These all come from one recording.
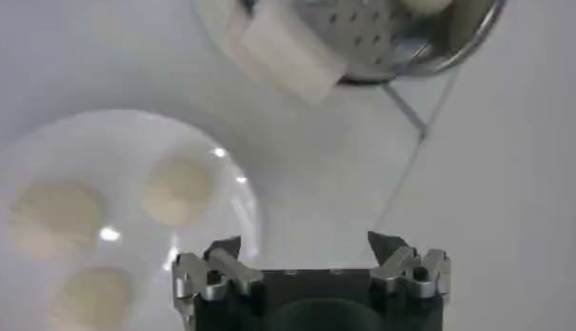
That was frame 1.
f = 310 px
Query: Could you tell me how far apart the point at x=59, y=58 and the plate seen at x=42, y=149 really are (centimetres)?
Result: 9.9 centimetres.
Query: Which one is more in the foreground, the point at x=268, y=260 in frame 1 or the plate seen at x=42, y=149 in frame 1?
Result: The plate seen at x=42, y=149 in frame 1.
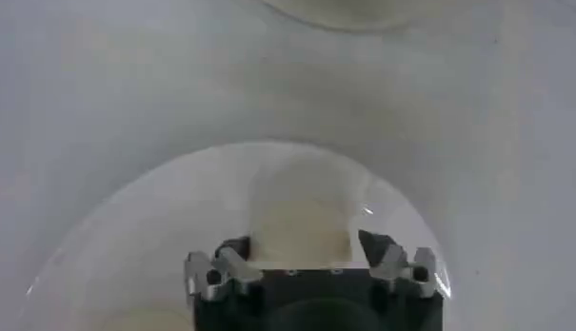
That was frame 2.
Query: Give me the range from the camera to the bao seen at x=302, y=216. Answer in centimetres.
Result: 23.1 centimetres.
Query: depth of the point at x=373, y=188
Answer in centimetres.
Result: 24.9 centimetres.
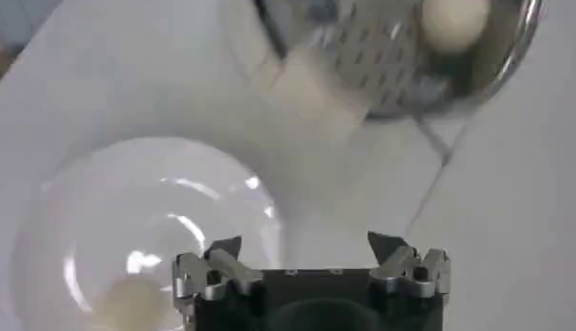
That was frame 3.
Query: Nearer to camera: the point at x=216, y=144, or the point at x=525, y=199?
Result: The point at x=216, y=144.
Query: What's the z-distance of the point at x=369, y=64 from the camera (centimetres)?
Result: 32.6 centimetres.
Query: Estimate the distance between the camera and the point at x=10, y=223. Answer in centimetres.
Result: 34.6 centimetres.
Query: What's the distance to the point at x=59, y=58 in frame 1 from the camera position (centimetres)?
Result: 33.1 centimetres.
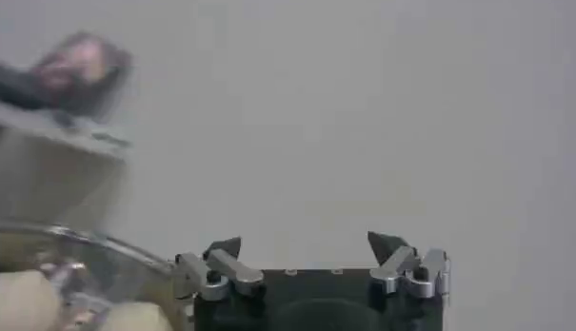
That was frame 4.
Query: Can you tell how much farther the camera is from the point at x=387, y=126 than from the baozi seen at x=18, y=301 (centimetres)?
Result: 30.4 centimetres.
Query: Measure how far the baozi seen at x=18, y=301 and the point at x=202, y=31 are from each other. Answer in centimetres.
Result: 80.0 centimetres.
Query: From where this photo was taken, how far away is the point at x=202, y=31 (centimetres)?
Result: 88.6 centimetres.
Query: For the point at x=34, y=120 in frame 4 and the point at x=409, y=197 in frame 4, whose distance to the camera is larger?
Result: The point at x=34, y=120 in frame 4.
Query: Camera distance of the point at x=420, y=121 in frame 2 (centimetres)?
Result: 27.3 centimetres.
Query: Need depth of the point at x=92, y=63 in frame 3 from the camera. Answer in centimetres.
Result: 35.9 centimetres.
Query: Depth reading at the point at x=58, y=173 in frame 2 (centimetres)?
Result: 20.2 centimetres.
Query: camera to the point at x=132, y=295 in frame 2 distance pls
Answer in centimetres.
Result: 20.6 centimetres.
